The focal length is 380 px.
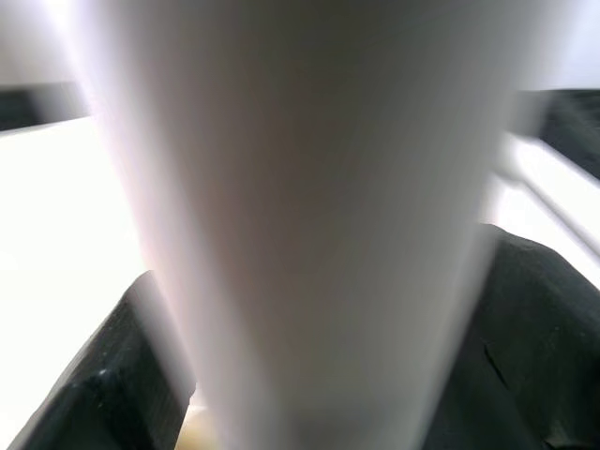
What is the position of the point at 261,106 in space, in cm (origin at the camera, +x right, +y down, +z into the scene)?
(-0.4, -1.2, 3.8)

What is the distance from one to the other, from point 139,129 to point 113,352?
0.033 m

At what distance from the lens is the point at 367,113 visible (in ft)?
0.133

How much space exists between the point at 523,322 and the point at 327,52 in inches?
2.25

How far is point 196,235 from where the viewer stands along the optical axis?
0.163ft

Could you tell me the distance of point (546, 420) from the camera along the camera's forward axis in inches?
2.49

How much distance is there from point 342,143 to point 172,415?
0.054 metres

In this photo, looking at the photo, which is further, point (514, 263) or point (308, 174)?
point (514, 263)

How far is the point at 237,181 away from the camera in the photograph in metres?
0.043

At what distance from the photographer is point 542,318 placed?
0.061 meters

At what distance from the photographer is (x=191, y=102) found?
4.1 cm

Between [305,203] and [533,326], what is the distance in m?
0.047

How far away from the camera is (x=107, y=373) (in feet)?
0.174

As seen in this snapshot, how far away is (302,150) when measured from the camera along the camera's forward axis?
4.1 centimetres

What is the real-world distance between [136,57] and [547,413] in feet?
0.291

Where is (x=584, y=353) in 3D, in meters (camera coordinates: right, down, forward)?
(0.041, 0.019, 0.055)

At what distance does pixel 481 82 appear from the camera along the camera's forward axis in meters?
0.049

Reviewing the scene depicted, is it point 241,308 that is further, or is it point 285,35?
point 241,308

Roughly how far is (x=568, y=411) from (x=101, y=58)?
0.342 feet

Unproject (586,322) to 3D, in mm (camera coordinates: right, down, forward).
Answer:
(41, 14, 54)
